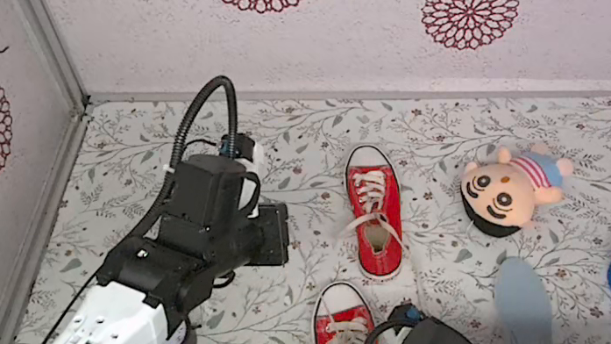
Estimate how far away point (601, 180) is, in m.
1.12
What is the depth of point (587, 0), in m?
1.13
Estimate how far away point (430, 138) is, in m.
1.17
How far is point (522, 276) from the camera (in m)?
1.00
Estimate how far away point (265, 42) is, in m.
1.19
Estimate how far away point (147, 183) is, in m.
1.11
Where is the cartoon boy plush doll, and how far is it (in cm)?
(500, 195), 99.0 cm
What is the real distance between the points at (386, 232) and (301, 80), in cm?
41.4
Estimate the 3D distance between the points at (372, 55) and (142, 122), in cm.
44.3
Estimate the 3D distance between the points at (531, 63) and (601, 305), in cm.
48.6
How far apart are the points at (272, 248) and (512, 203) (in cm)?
42.2
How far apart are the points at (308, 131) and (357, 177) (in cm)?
17.9
